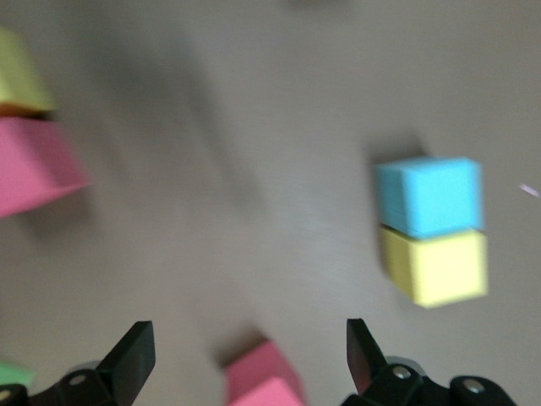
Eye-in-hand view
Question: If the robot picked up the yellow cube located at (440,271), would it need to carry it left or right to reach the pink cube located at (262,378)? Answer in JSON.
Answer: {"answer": "left"}

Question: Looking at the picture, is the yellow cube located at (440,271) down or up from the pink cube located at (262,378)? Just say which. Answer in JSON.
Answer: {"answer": "up"}

